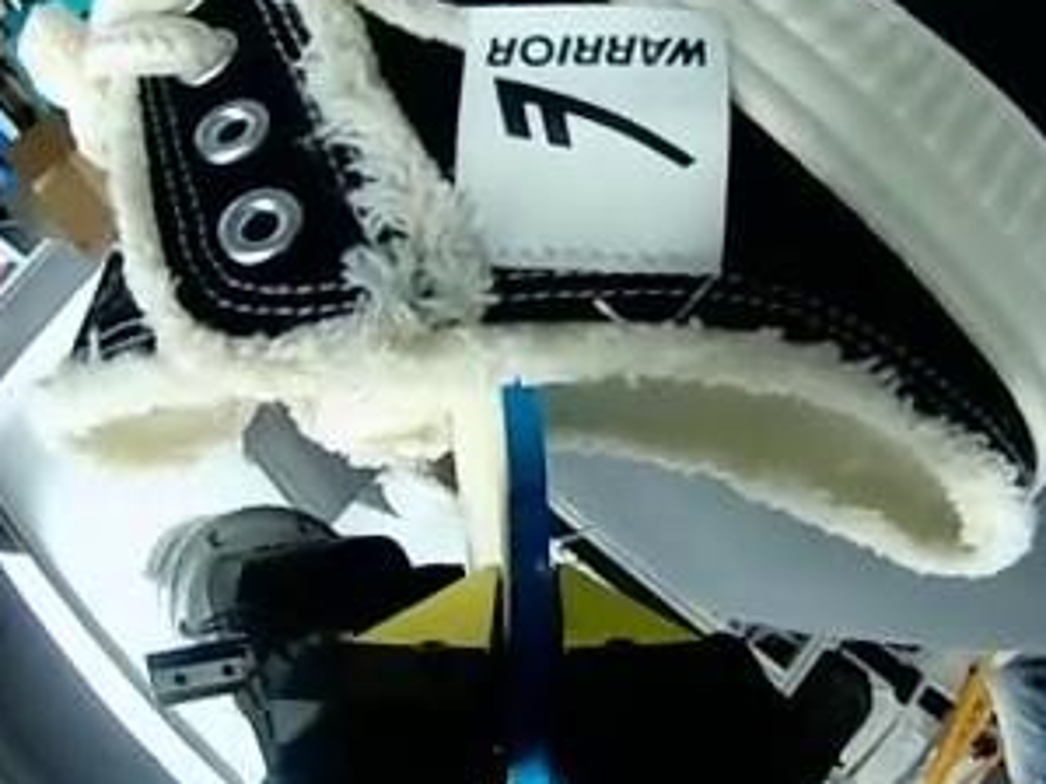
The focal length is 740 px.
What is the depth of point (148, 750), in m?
2.263
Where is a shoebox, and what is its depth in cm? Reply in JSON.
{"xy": [57, 190], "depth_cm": 168.1}
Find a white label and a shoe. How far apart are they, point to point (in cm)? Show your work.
White label: pixel (592, 110), depth ~ 8.6 cm
Shoe: pixel (390, 215), depth ~ 8.6 cm
Difference in the image plane ~ 2.7 cm
Depth difference = 8.6 - 8.6 = 0.0 cm
Total distance = sqrt(difference in the image plane**2 + depth difference**2) = sqrt(2.7**2 + 0.0**2) = 2.7 cm
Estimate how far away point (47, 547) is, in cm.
283.2
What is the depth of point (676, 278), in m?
0.083
